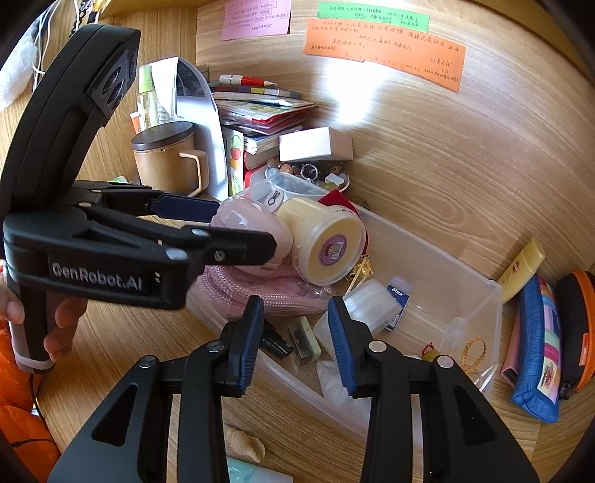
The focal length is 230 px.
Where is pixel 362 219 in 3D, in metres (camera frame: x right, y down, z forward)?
(0.064, -0.026, 0.206)

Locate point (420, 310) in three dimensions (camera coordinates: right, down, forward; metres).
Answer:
(0.134, 0.067, 0.210)

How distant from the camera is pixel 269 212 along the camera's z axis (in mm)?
155

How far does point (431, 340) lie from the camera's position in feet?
0.61

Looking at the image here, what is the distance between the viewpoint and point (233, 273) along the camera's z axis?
145 millimetres

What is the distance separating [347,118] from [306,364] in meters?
0.29

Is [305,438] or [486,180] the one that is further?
[486,180]

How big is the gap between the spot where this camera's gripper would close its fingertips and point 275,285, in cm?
3.5

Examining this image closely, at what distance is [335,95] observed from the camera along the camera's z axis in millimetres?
256

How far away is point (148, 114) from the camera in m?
0.25

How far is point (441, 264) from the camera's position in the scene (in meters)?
0.17

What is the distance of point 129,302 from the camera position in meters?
0.06

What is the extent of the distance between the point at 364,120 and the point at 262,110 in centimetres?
13.1

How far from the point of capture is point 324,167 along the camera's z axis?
0.27 m

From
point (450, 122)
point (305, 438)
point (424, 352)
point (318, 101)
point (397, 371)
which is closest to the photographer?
point (397, 371)

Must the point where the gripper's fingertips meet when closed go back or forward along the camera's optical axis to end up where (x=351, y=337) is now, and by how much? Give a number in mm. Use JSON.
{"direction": "back", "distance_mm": 45}

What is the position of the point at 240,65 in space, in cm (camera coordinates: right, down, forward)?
(-9.1, -31.0, 29.6)

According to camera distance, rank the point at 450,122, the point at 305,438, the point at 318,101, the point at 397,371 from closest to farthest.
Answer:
the point at 397,371, the point at 305,438, the point at 450,122, the point at 318,101

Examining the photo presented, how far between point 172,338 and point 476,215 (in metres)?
0.37

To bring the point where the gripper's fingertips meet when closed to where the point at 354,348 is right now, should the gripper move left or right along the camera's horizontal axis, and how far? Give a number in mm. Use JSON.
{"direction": "right", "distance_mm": 21}

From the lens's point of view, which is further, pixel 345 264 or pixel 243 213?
pixel 345 264

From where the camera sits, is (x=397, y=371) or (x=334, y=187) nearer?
(x=397, y=371)

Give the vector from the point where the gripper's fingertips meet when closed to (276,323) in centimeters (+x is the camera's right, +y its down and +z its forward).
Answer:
(-1.4, 2.3, 4.2)

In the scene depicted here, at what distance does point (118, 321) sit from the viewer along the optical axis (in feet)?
0.57

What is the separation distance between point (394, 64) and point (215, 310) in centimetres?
31.0

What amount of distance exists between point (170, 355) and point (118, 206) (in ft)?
0.42

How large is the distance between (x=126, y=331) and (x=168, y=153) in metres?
0.20
